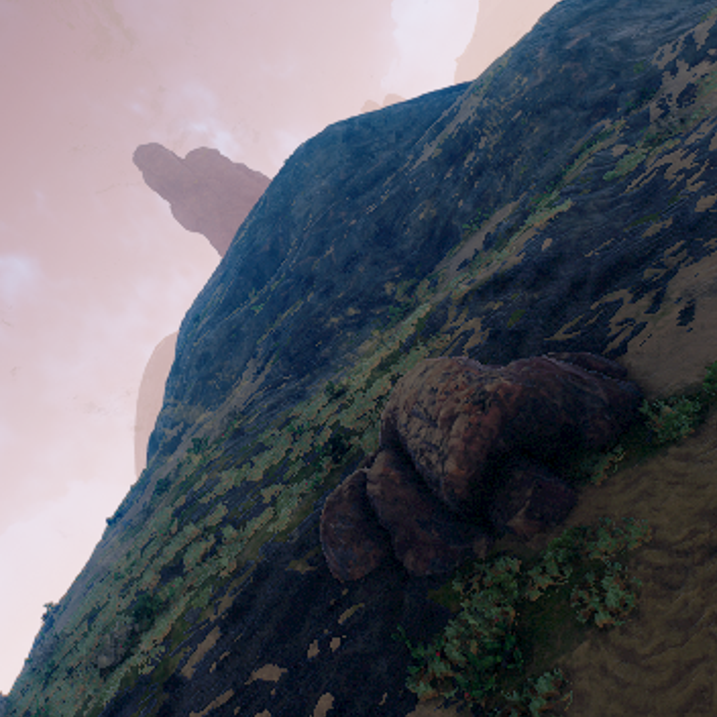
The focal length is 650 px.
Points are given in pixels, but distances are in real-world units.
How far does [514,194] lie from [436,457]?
16910 millimetres

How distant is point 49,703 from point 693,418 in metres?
15.4

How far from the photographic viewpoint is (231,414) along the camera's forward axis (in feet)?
88.3

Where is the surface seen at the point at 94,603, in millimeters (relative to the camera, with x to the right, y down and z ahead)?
(-8001, 7258, 19751)

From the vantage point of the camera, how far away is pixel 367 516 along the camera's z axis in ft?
40.3

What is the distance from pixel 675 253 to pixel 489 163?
15297 mm

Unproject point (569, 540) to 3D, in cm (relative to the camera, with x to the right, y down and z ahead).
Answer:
(262, 226, 949)

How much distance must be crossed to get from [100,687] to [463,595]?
9076mm

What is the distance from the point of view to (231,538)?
52.3ft

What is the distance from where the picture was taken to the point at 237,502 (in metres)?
18.3

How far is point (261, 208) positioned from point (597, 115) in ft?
110

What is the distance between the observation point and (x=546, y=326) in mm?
14679

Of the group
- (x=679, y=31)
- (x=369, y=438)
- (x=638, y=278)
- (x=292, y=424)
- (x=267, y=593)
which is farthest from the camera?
(x=679, y=31)

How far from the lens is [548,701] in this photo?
7.80 m

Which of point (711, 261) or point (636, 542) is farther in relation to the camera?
point (711, 261)

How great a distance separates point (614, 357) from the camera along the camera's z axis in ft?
41.2

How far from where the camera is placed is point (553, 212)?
18372 mm

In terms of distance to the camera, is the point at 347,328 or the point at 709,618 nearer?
the point at 709,618

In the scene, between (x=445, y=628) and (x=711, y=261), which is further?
(x=711, y=261)

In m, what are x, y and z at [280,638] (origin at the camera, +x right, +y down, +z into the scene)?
(-1.41, 4.57, 11.61)

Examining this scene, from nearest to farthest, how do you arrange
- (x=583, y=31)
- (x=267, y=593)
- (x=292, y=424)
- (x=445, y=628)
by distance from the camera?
(x=445, y=628)
(x=267, y=593)
(x=292, y=424)
(x=583, y=31)

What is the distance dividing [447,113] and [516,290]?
26107 millimetres

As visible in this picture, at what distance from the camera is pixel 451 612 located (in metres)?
10.1
